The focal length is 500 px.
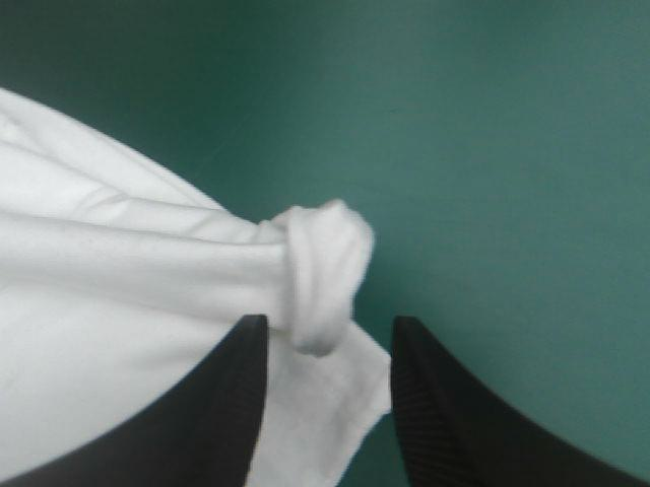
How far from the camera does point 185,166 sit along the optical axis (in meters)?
0.202

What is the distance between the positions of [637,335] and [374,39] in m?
0.148

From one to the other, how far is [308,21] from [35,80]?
0.382 feet

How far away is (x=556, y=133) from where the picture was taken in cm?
19.3

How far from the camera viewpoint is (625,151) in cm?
19.0

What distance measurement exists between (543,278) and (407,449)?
0.108 meters

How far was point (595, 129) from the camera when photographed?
0.631ft

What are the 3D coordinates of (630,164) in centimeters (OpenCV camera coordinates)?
(11.5, -2.1, 19.0)

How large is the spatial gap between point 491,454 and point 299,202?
0.458 feet

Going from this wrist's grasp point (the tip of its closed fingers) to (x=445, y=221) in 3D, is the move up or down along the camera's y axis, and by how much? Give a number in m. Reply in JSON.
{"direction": "up", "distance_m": 0.032}

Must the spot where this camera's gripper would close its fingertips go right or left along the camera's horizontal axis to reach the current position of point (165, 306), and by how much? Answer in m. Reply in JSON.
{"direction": "left", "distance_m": 0.055}

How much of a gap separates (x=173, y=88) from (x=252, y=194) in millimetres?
55

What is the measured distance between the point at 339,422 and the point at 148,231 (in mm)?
90

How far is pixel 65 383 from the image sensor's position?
16.9 centimetres

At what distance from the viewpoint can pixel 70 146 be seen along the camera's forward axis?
0.609ft

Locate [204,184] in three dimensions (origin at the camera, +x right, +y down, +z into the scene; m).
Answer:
(-0.048, -0.014, 0.201)

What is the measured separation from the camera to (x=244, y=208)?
19.9 cm

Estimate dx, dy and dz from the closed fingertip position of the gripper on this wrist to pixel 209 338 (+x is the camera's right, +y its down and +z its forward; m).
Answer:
(-0.040, 0.008, 0.048)

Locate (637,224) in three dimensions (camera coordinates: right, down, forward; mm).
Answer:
(115, 2, 187)

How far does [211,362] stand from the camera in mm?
94

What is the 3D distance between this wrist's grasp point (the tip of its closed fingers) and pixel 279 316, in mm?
45

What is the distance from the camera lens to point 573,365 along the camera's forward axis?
7.15 inches

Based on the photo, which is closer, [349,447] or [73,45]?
[349,447]
